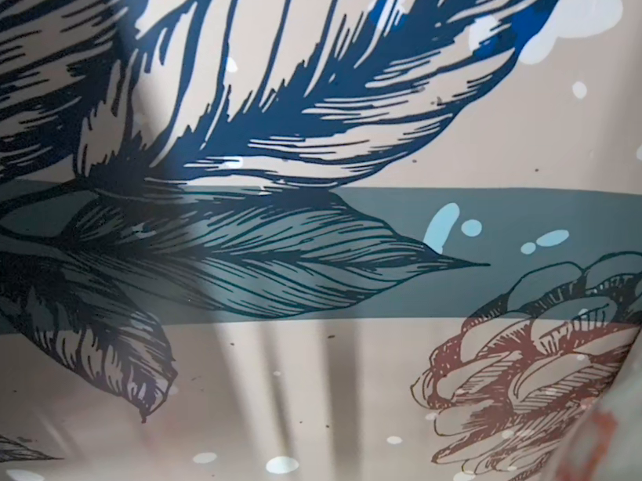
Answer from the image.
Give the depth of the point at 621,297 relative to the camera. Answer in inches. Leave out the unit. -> 10.3
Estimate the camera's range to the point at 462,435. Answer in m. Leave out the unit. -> 0.368
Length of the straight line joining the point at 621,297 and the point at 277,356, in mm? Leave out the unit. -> 196
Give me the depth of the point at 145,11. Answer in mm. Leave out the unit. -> 197
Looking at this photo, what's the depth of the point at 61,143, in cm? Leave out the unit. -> 23.4
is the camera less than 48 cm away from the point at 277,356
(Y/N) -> Y.
